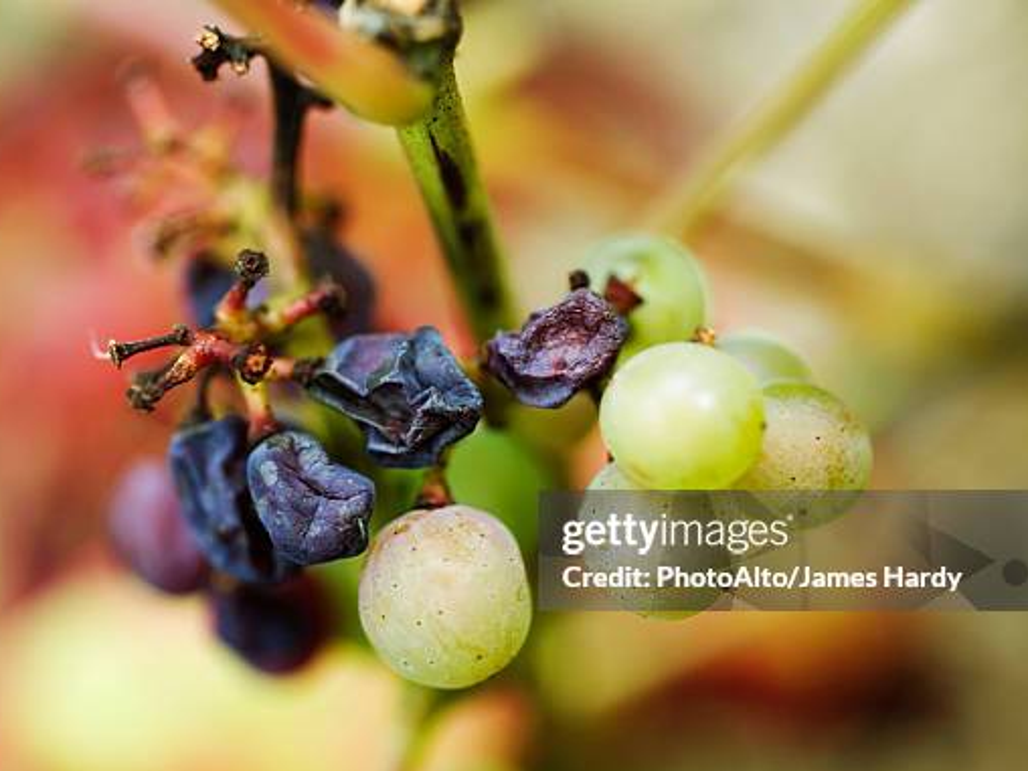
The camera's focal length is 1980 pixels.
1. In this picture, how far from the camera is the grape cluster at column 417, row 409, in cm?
approx. 16.3 cm
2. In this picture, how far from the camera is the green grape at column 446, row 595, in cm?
approx. 16.1 cm
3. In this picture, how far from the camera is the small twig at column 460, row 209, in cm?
approx. 17.6 cm
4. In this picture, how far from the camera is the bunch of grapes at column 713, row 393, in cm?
approx. 15.7 cm
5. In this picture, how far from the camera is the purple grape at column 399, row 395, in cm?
approx. 16.5 cm
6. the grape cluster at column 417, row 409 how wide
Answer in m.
approx. 0.065 m
